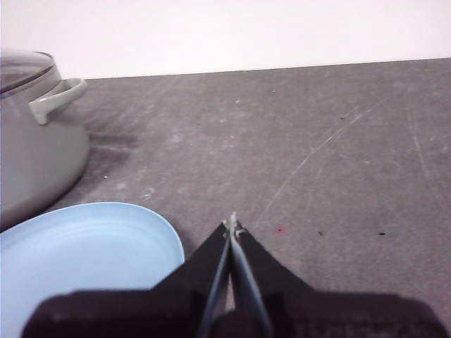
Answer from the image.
how much to move the arm left or right and up or down so it lines up with the plate seen at column 107, row 246
Report lengths in millimeters.
Shift it 114 mm to the left and 102 mm down.
How far forward is the plate seen at column 107, row 246, measured from the fingertips along where the gripper points? Report lengths in millimeters.
Looks like 134 mm.
